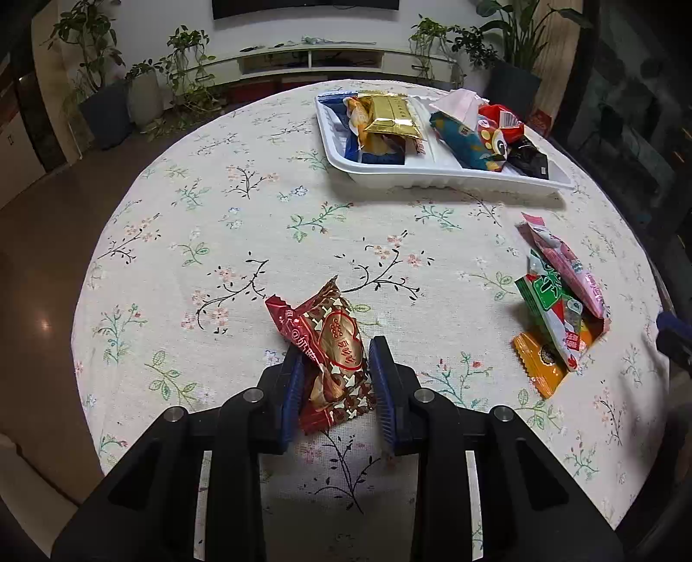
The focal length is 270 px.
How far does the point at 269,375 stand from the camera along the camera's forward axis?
3.56 inches

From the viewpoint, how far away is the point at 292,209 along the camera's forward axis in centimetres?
20.8

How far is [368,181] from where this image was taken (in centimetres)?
21.5

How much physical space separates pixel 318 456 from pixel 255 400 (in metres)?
0.064

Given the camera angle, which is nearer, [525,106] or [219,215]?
[219,215]

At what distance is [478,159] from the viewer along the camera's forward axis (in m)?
0.232

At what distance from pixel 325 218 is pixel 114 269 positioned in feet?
0.613

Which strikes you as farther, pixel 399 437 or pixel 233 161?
pixel 233 161

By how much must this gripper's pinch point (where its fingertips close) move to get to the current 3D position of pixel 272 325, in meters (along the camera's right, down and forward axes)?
(-0.038, -0.007, 0.020)

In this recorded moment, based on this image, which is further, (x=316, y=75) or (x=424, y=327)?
(x=316, y=75)

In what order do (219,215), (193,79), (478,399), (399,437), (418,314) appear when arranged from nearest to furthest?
(399,437) → (478,399) → (418,314) → (219,215) → (193,79)

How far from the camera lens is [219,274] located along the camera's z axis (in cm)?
17.0

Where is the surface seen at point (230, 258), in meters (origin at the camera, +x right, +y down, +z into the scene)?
(-0.076, -0.014, 0.178)

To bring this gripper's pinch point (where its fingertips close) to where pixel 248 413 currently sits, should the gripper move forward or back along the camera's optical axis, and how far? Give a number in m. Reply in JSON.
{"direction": "back", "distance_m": 0.064}

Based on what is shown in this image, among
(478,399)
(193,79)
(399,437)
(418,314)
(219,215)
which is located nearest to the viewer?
(399,437)

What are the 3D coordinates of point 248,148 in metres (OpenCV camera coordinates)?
(-0.104, -0.151, 0.271)

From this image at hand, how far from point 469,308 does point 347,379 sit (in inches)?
3.99

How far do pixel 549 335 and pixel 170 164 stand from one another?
16.17 inches

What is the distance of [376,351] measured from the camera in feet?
0.346

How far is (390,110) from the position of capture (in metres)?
0.220

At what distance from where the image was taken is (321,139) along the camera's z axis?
279 millimetres

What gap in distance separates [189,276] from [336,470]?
6.08 inches

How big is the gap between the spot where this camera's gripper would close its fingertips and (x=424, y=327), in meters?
0.057

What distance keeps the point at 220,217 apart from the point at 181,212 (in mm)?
46

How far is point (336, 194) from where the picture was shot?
0.723ft

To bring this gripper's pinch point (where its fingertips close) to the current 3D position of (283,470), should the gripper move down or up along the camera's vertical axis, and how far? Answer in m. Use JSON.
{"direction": "down", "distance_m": 0.059}

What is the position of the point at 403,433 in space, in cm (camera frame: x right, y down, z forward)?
(1.8, 4.2, 6.2)
